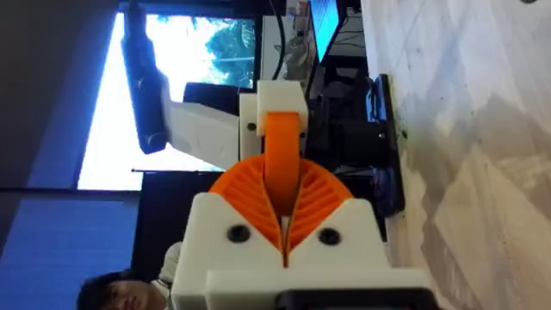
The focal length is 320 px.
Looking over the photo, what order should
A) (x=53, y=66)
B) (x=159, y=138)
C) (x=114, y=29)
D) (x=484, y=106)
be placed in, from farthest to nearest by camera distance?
(x=114, y=29) → (x=53, y=66) → (x=159, y=138) → (x=484, y=106)

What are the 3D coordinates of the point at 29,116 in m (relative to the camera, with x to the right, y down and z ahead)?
(-1.930, -0.260, 2.431)

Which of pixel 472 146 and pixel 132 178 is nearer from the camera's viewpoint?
pixel 472 146

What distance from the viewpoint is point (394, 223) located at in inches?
16.42

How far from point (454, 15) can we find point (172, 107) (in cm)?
28.6

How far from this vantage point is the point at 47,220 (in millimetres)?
2143

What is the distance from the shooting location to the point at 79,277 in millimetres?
2011

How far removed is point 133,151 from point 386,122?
2358mm

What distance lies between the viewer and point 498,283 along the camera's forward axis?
23.0 cm

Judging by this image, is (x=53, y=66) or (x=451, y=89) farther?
(x=53, y=66)

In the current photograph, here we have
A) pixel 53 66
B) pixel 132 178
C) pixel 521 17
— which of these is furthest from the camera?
pixel 53 66

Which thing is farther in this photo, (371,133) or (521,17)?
(371,133)

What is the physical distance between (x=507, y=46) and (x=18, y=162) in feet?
9.623

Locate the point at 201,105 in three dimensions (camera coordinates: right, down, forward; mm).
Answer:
(-80, -46, 321)

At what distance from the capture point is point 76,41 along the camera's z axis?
272.3cm

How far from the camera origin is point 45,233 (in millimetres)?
2109

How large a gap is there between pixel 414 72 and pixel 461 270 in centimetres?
22.2

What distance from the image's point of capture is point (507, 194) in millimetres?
223

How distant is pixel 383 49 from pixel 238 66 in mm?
2596

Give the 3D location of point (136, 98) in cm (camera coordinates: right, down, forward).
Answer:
(-14.0, -5.1, 30.8)

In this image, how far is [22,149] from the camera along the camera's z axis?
91.90 inches

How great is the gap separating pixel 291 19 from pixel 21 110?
2187mm

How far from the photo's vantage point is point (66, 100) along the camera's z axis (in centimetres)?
251.0
